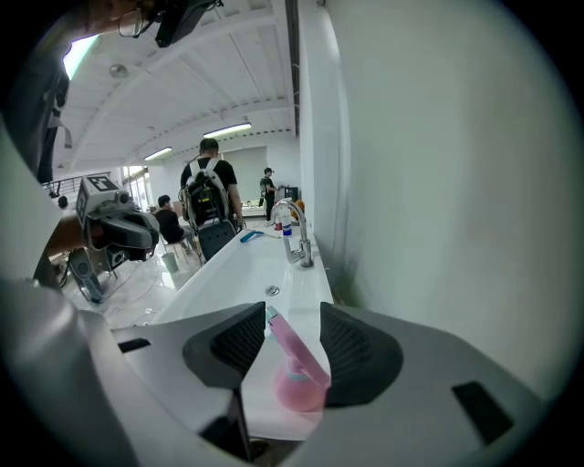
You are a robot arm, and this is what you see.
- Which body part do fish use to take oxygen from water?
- Fish use their gills to take oxygen from water.
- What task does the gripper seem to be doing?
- Handling a pink object at the sink
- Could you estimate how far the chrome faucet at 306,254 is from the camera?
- 52.6 cm
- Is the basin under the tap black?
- No, it's white.
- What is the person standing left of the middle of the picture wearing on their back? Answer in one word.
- Backpack
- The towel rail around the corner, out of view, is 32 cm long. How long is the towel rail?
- 32 cm
